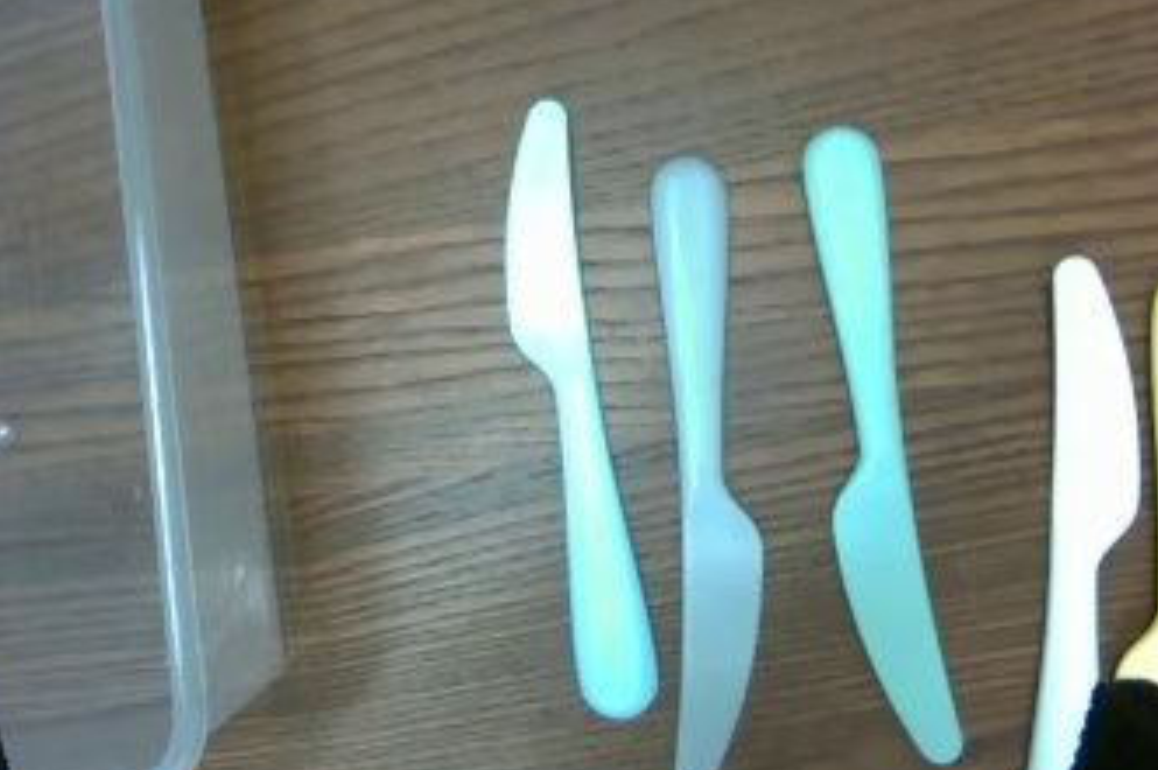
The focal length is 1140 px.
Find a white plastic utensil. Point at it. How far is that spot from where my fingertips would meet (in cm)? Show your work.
Where the fingertips would meet: at (516, 743), depth ≈ 9.5 cm
White plastic utensil: at (687, 187), depth ≈ 33.1 cm
Forward = object depth - fingertip depth = 33.1 - 9.5 = 23.6 cm
Right of the fingertips ≈ 4.9 cm
Down from the fingertips ≈ -7.5 cm
Total distance = √(forward² + right² + down²) = √(23.6² + 4.9² + (-7.5)²) = 25.2 cm
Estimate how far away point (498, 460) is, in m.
0.328
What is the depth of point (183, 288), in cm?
28.9
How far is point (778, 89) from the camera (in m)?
0.335
